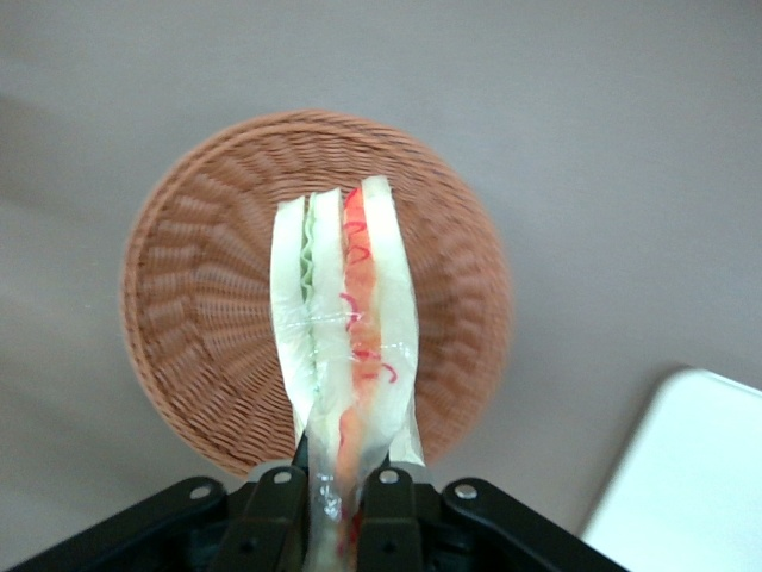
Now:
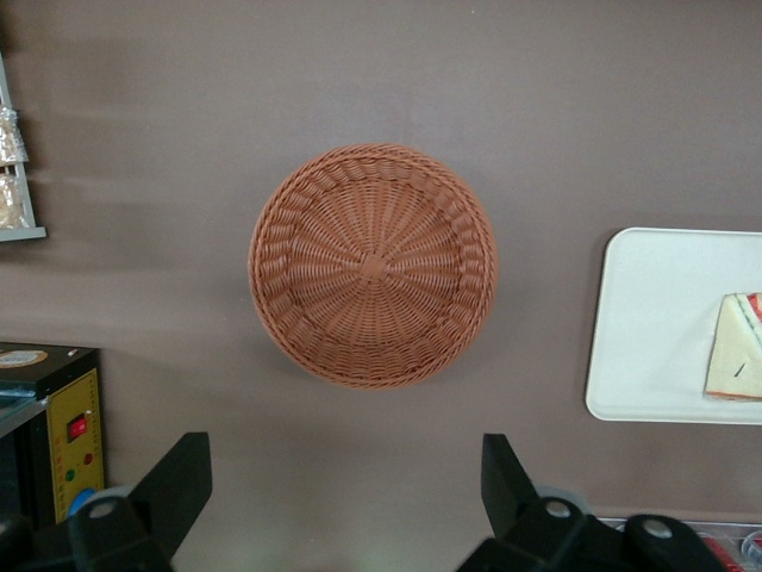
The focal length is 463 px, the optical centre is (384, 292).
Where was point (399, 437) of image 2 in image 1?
hidden
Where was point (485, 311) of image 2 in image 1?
[460, 428]
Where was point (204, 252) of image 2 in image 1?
[86, 201]
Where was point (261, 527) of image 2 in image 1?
out of view
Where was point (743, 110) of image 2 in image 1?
out of view
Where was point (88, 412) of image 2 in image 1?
out of view
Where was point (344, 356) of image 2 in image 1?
[238, 419]
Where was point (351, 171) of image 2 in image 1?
[330, 154]
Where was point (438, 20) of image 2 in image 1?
out of view
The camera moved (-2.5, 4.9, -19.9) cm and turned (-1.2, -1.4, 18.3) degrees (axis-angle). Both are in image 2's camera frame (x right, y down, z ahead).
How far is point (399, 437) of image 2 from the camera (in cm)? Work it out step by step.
Match in image 1: hidden, so can't triangulate
Depth: about 65.0 cm
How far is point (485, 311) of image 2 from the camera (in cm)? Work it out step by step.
Match in image 1: (460, 428)
Lens distortion: small
With the camera's turn undone = (460, 428) rotated by (1.2, 1.4, -18.3) degrees = (508, 386)
Shift in y = 386 - 311 = 75 px
Pixels from centre = 386 - 292 = 94 px
Depth = (focal length * move down - pixels from centre * move ahead) / shift = (463 * 4.9 - 94 * (-19.9)) / 75 = (2268.7 - (-1870.6)) / 75 = 4139.3 / 75 = 55.2 cm
